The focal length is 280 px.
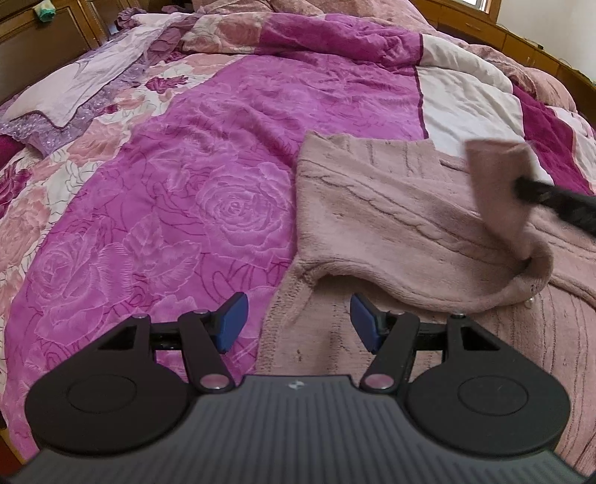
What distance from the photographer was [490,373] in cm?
5.3

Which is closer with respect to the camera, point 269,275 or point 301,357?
point 301,357

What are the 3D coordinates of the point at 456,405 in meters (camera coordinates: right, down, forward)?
(0.035, 0.038, 0.045)

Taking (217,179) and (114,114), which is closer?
(217,179)

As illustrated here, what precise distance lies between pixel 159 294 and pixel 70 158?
0.899 ft

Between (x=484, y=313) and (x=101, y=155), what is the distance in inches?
18.43

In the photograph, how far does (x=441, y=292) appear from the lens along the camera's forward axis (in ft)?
0.661

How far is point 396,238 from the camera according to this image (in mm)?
231

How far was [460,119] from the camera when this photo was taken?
1.413 ft

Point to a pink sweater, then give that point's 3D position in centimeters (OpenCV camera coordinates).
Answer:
(373, 223), at (6.4, -0.8, 23.1)

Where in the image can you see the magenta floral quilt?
(224, 149)

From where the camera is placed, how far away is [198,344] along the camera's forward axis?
76 millimetres

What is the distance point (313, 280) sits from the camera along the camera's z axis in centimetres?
19.2

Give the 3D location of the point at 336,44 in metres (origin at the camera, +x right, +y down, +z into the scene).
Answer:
(0.089, -0.432, 0.527)

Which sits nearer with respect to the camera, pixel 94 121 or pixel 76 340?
pixel 76 340

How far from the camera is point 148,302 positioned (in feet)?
0.610

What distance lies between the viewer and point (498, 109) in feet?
1.523

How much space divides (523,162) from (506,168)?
0.062 feet

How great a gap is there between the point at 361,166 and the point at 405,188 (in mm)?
50
